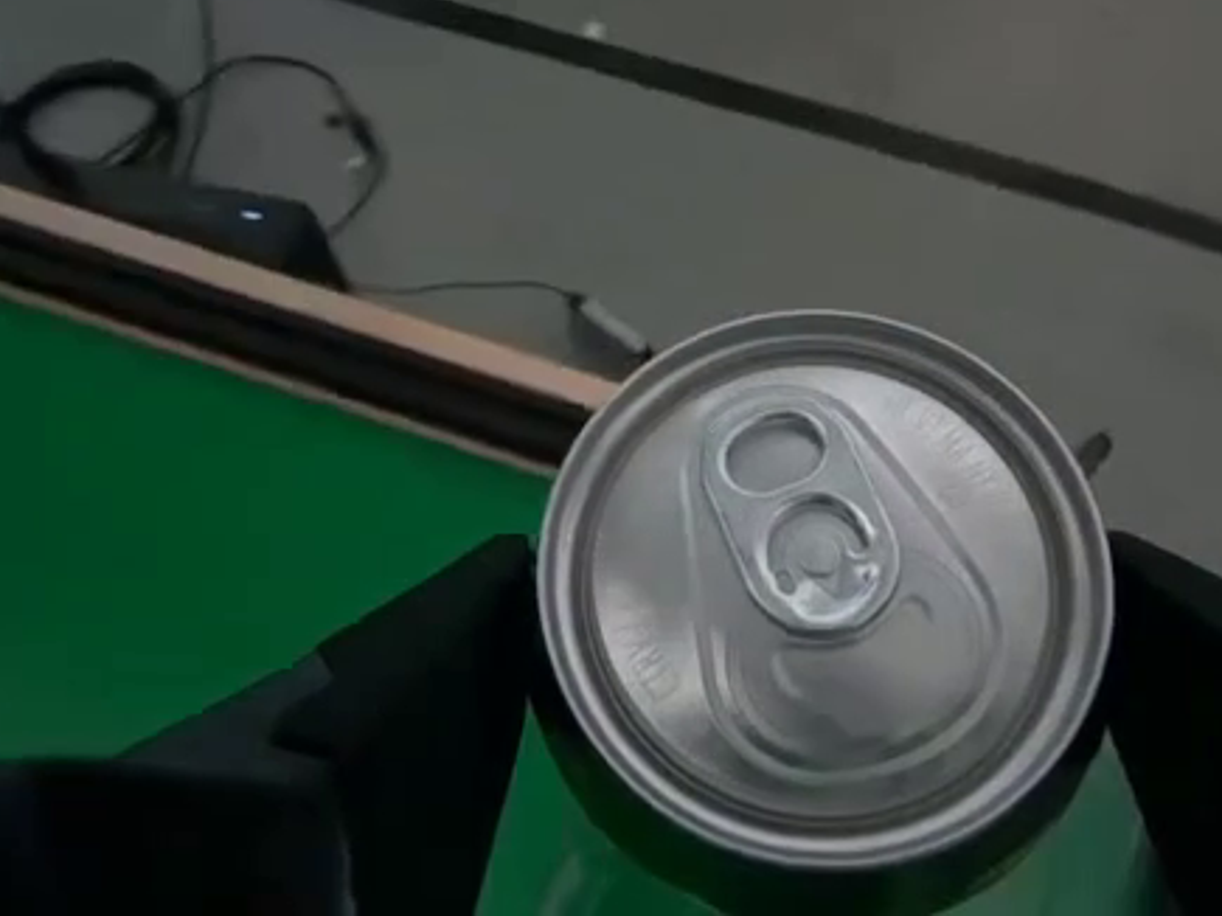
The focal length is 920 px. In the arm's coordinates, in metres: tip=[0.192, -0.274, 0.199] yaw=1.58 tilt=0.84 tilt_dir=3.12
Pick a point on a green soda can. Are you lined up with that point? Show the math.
Green soda can: pixel (824, 580)
Going straight down, the gripper lands at: (793, 568)
Error right in the picture ≈ 0.000 m
Error up in the picture ≈ -0.008 m
Picture right, in the arm's axes = (cos(yaw), sin(yaw)) = (cos(1.58), sin(1.58)) = (-0.009, 1.000)
Picture up, in the arm's axes = (-sin(yaw), cos(yaw)) = (-1.000, -0.009)
Move = error right × picture right + error up × picture up = 0.000 × (-0.009, 1.000) + (-0.008) × (-1.000, -0.009) = (0.008, 0.000) m
Target = tip + move = (0.192, -0.274) + (0.008, 0.000) = (0.200, -0.274) m
Distance to move = √(0.008² + 0.000²) = 0.008 m
Lined up (within 0.02 m)? 0.008 < 0.02, so yes
